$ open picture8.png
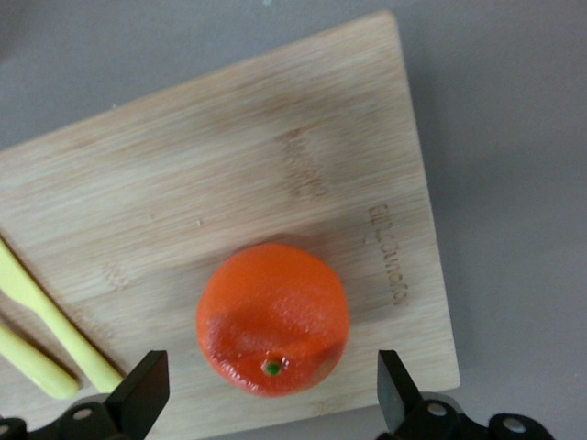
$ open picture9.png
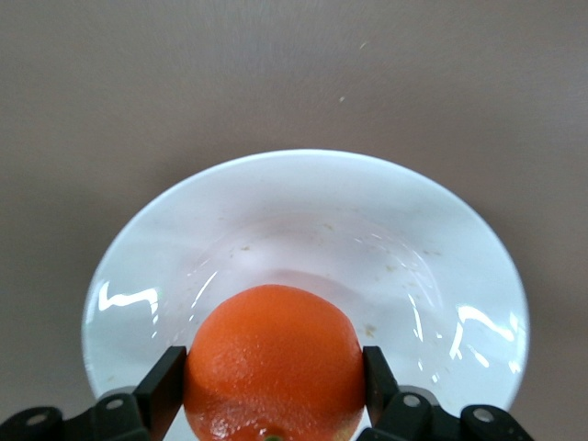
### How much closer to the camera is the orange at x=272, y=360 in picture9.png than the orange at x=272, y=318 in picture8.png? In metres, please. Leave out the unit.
0.024

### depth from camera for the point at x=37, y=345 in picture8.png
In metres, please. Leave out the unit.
0.227

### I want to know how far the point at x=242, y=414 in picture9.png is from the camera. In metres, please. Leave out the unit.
0.122

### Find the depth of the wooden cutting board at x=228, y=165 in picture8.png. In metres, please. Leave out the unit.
0.173

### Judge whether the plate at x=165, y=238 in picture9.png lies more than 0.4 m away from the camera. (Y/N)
N

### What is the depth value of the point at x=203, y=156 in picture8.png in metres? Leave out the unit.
0.171

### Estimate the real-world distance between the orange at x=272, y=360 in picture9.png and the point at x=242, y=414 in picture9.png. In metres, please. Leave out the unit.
0.020

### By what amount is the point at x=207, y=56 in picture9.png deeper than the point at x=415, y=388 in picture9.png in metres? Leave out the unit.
0.032

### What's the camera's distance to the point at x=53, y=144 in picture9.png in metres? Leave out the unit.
0.182

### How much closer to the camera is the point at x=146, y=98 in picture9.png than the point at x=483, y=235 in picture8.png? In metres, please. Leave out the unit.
0.030

